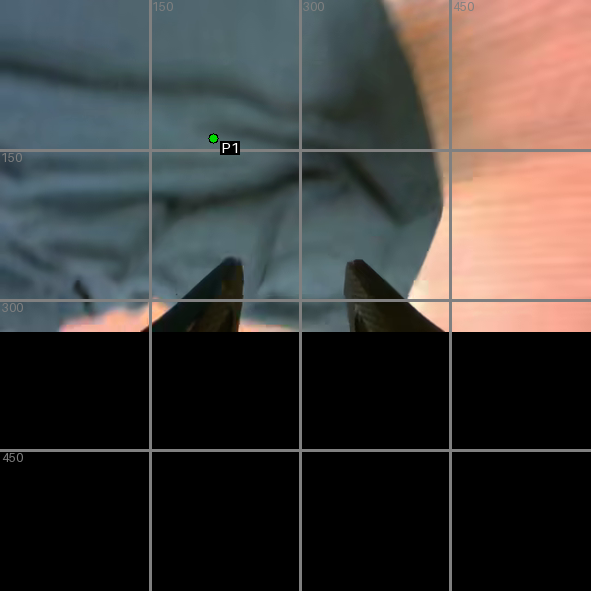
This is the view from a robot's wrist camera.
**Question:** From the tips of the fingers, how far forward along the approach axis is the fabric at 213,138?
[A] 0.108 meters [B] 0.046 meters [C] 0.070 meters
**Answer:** [A] 0.108 meters

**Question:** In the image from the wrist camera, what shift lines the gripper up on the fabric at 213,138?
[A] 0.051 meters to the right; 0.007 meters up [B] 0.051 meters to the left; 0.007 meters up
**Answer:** [B] 0.051 meters to the left; 0.007 meters up

